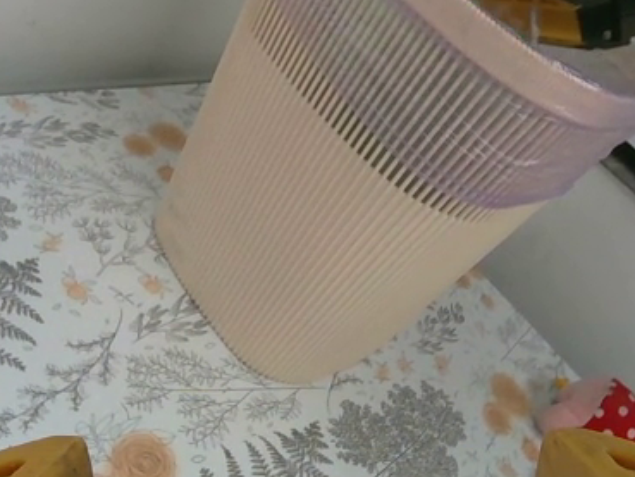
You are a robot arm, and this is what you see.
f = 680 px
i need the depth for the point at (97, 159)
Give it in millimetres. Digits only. 566
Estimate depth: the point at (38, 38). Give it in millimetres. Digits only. 613
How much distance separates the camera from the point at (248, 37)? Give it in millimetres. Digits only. 405
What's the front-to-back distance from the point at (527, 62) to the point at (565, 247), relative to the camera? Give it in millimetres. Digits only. 527
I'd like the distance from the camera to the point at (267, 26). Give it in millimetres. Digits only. 389
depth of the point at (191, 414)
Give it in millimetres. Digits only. 448
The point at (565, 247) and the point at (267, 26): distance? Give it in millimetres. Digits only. 575
